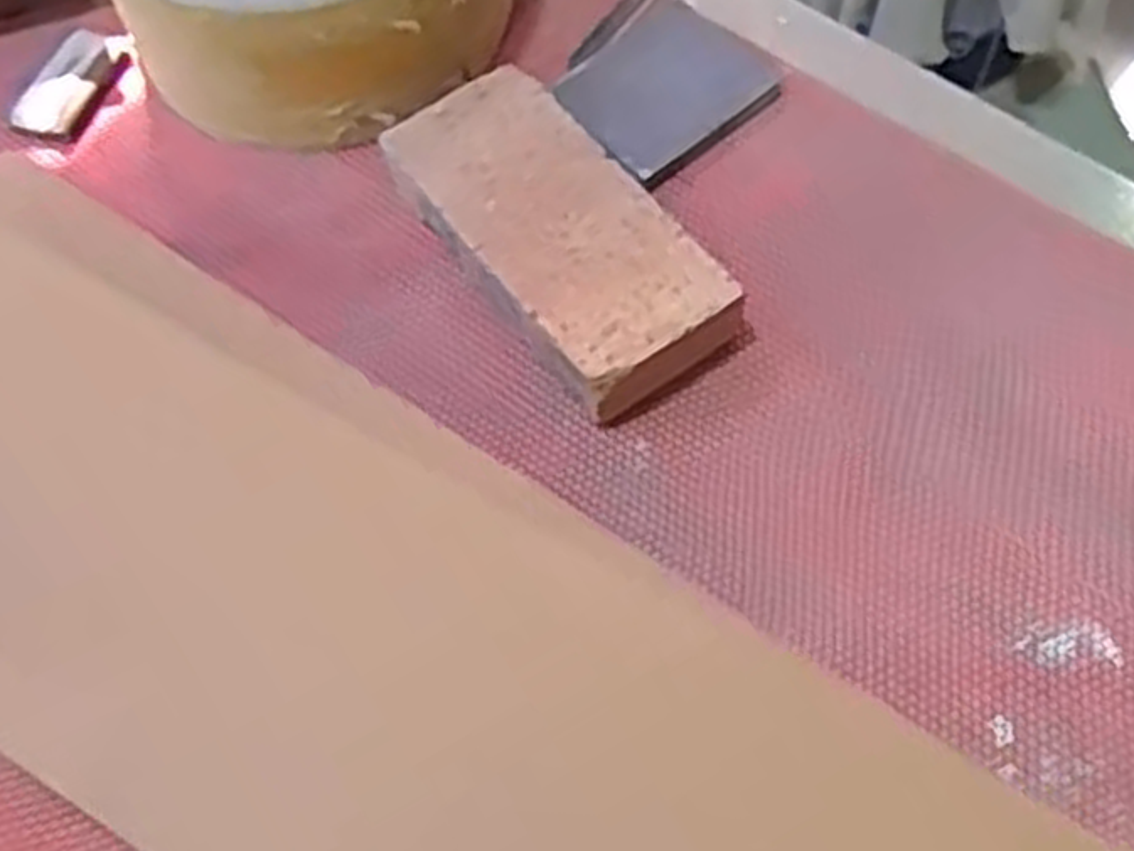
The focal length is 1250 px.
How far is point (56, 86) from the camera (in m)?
0.816
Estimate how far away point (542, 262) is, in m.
0.708
